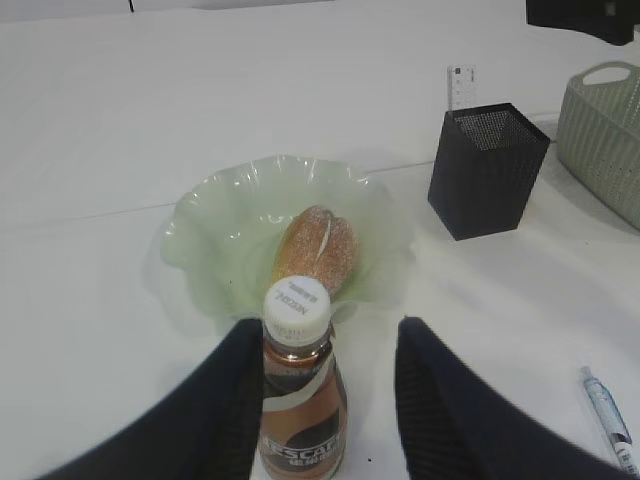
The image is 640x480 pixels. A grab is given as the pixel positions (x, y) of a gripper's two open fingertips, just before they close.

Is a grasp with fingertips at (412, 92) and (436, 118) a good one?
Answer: No

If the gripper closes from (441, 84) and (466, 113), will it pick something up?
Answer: Yes

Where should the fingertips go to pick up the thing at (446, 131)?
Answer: [[432, 100], [486, 98]]

